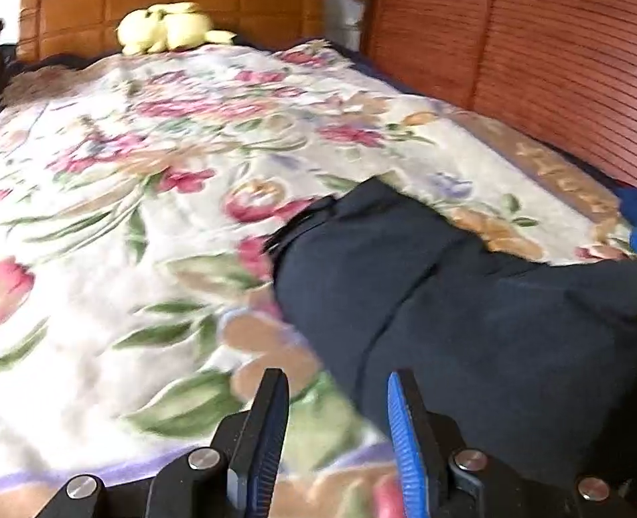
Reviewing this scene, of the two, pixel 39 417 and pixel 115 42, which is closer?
pixel 39 417

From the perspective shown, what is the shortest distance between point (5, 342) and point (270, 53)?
134.3cm

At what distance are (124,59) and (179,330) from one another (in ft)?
4.083

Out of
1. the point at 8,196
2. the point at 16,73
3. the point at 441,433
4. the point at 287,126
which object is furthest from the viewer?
the point at 16,73

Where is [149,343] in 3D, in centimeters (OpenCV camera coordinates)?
(-13.2, 6.4, 29.7)

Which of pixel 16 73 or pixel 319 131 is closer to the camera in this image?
pixel 319 131

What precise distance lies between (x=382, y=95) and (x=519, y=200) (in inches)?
17.73

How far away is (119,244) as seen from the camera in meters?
0.407

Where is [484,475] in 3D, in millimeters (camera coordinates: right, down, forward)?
(31, 41, 66)

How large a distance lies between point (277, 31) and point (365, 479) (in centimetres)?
173.4

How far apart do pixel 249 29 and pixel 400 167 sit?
125.1 centimetres

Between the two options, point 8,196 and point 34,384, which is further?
point 8,196

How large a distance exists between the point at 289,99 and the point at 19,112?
0.726 metres

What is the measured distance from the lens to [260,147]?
647 mm

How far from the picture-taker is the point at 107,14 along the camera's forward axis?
4.111 ft

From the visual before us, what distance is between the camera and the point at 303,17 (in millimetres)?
1573

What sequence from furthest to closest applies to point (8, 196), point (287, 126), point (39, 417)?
point (287, 126), point (8, 196), point (39, 417)

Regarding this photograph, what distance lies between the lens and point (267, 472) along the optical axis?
0.258 feet

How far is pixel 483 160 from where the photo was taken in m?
0.661

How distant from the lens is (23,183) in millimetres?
525

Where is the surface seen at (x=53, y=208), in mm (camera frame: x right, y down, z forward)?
(-346, -70, 460)

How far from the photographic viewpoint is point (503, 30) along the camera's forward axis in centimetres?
87.9

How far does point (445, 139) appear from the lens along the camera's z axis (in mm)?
720
